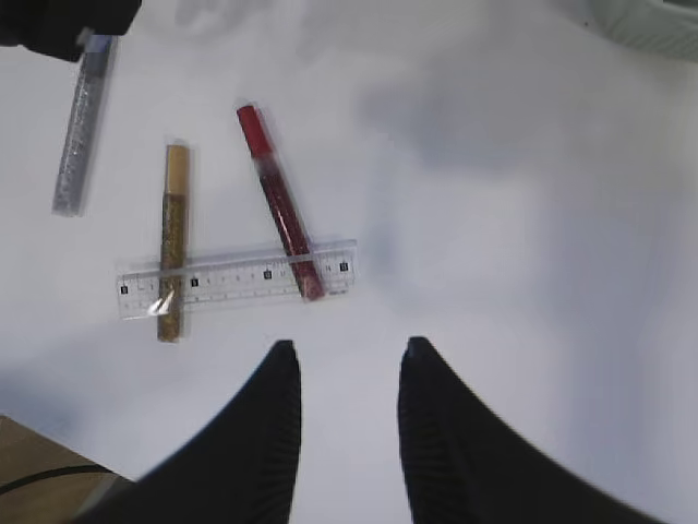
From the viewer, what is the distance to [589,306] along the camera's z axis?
0.315 m

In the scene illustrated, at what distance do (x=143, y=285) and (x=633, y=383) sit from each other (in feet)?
1.019

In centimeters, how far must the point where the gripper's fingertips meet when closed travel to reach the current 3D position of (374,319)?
22.1

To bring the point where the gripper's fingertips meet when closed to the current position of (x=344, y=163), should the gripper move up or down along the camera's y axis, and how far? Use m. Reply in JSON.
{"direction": "up", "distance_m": 0.075}

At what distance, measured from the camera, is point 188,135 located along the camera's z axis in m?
0.362

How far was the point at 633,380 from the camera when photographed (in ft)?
1.022

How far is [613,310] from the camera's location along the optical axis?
1.026 ft

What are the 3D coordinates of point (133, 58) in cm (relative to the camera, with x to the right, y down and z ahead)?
(-14.9, -12.5, 36.9)

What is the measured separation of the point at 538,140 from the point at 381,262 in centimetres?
11.9

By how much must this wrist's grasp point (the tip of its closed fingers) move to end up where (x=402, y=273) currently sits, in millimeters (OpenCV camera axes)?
(34, -5, 215)

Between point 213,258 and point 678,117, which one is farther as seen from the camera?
point 213,258

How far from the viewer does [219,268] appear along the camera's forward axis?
1.180 feet

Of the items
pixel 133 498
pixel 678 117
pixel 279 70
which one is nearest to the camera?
pixel 133 498

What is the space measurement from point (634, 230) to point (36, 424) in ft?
1.381

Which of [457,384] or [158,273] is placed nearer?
[457,384]

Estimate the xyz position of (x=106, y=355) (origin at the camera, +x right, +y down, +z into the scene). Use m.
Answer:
(-0.171, 0.080, 0.377)

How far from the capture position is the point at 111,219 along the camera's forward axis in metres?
0.374

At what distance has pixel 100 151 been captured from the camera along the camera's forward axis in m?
0.375

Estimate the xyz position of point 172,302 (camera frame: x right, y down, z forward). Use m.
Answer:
(-0.118, 0.041, 0.356)

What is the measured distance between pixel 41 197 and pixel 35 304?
3.02 inches

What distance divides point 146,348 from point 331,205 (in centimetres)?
16.3

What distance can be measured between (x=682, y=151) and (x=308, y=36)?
0.761 ft

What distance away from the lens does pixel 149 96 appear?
367mm

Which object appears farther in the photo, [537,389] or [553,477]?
[537,389]

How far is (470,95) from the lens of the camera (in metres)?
0.326

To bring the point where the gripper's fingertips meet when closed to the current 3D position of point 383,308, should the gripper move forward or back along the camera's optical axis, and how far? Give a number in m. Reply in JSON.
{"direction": "forward", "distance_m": 0.218}

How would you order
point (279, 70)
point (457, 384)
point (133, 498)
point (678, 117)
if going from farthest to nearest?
point (279, 70) → point (678, 117) → point (457, 384) → point (133, 498)
